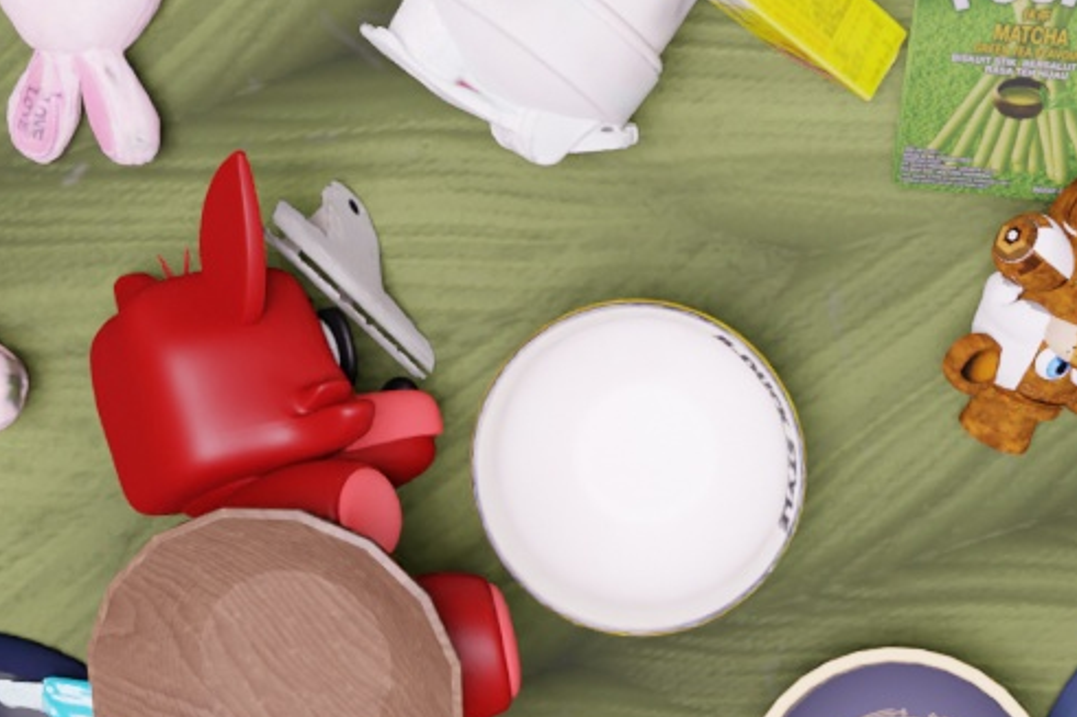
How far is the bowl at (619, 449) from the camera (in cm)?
72.5
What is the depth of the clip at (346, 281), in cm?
73.3
